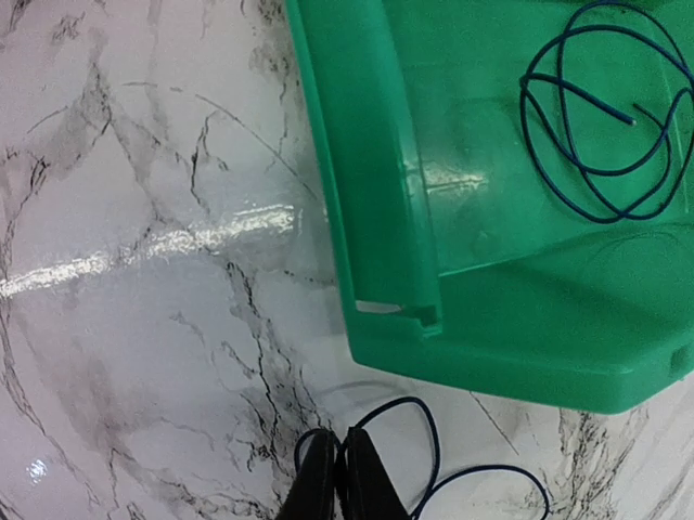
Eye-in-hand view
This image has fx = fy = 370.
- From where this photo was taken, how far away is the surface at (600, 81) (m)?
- 0.113 meters
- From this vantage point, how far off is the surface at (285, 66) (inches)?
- 4.4 inches
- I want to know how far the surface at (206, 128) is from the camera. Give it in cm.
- 11.2 centimeters
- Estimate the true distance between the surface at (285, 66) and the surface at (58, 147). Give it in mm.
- 90 millimeters
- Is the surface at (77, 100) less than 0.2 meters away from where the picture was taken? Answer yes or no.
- yes
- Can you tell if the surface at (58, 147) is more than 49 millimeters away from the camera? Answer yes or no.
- yes
